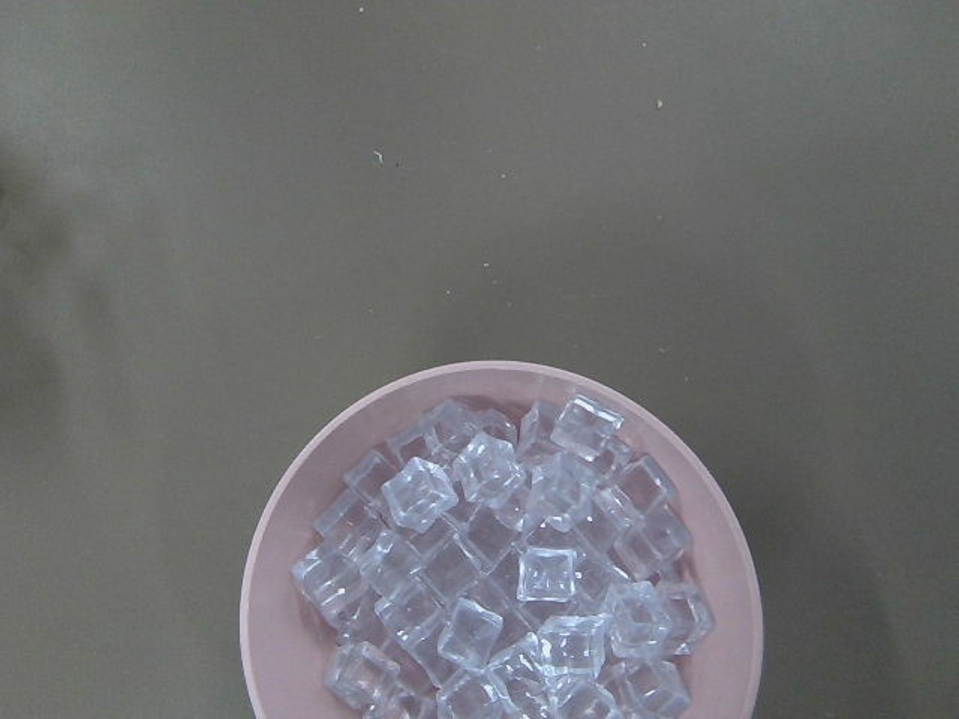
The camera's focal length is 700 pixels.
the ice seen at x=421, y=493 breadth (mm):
29
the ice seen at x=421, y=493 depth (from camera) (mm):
302
